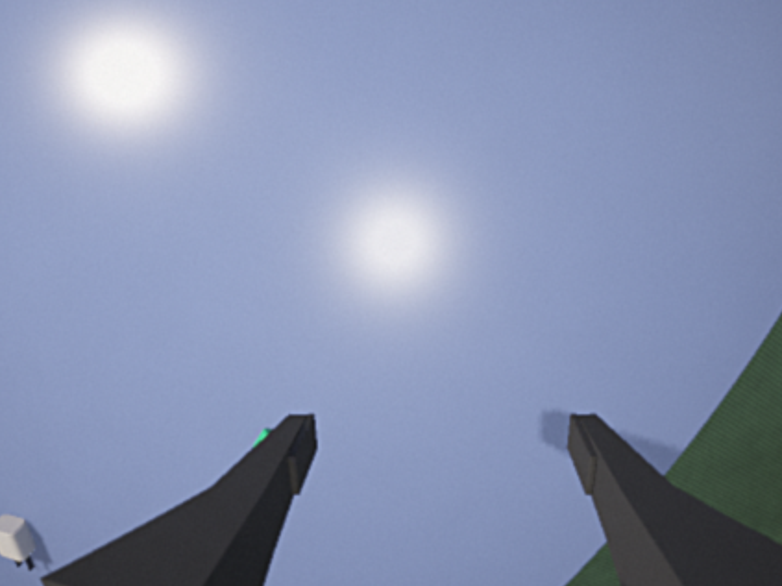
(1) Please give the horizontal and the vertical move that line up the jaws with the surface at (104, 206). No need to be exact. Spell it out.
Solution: Seven inches left and two inches up.
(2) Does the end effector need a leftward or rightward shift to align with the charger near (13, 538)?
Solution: Left.
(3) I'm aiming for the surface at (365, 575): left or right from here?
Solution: Left.
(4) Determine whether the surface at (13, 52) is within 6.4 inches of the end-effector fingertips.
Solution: No.
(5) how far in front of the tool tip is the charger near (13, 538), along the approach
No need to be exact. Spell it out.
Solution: Three inches.
